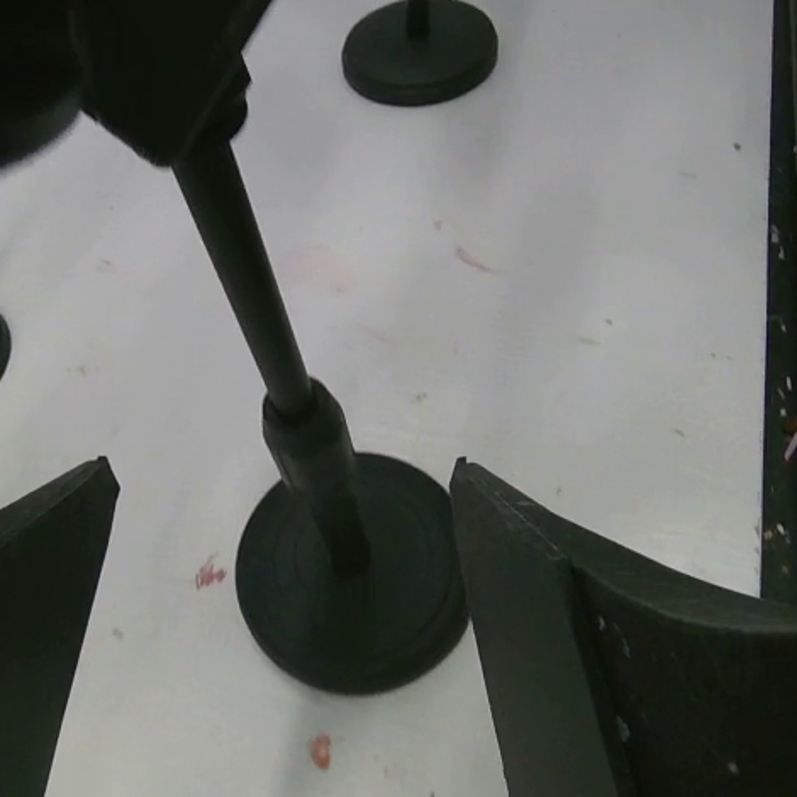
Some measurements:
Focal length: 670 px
The black mount at x=348, y=568 lies ahead of the gripper tips, along the gripper axis, by 4.7 centimeters.
The lateral move that lines the hand up with the black mount at x=348, y=568 is 2.3 centimeters right.
